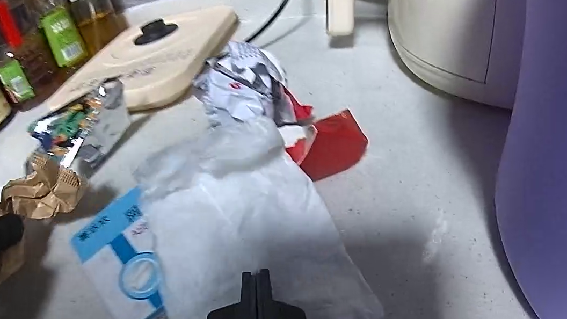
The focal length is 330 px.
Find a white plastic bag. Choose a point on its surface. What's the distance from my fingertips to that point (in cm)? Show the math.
Where the fingertips would meet: at (253, 285), depth ≈ 12.9 cm
White plastic bag: at (228, 205), depth ≈ 14.0 cm
Forward = object depth - fingertip depth = 14.0 - 12.9 = 1.1 cm
Right of the fingertips ≈ -1.0 cm
Down from the fingertips ≈ -3.2 cm
Total distance = √(forward² + right² + down²) = √(1.1² + (-1.0)² + (-3.2)²) = 3.5 cm
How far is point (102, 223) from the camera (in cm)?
15.2
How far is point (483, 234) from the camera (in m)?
0.135
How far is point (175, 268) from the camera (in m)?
0.130
